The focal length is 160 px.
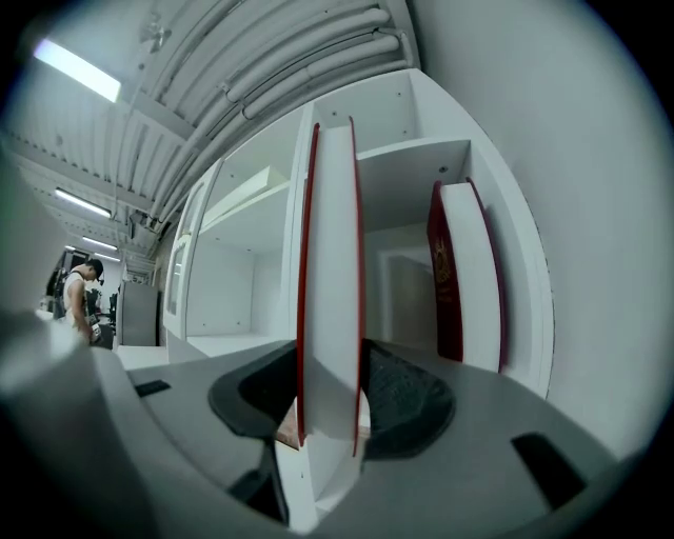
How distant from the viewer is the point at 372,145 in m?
0.457

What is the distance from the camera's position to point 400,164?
211 millimetres

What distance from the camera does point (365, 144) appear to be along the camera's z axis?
17.92 inches

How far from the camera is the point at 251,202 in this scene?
0.301 metres

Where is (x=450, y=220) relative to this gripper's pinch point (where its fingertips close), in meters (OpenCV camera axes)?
(0.129, -0.102, 0.038)

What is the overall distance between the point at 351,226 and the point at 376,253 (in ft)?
1.098

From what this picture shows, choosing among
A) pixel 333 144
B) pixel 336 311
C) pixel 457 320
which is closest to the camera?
pixel 336 311

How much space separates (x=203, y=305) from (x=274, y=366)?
0.518 metres

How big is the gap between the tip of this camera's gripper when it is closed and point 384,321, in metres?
0.309

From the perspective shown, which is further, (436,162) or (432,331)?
(432,331)

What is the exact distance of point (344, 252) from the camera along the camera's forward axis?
0.308 ft

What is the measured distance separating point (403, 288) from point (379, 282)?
6.3 centimetres

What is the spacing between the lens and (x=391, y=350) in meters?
0.075

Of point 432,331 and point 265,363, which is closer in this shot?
point 265,363

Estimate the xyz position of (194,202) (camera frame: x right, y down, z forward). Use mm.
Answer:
(-610, -274, 528)

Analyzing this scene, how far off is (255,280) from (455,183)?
676 millimetres

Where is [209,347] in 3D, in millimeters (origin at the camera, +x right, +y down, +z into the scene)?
(-270, 176, 265)

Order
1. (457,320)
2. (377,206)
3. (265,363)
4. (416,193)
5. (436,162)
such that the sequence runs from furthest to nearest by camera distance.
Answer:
(377,206) > (416,193) > (436,162) > (457,320) > (265,363)

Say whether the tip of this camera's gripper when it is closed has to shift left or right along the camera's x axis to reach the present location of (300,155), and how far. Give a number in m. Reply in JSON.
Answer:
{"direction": "left", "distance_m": 0.059}

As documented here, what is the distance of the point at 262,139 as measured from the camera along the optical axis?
0.426 m

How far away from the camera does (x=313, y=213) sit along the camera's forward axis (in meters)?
0.099

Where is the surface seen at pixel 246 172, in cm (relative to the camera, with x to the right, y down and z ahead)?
(-35.7, -37.9, 54.0)

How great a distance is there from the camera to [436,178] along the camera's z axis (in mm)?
228

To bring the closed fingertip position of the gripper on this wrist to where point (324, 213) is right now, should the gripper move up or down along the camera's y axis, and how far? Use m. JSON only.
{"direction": "up", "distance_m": 0.087}

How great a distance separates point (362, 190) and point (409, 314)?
295mm

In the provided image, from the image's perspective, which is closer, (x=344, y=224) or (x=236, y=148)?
(x=344, y=224)

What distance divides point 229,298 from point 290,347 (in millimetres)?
545
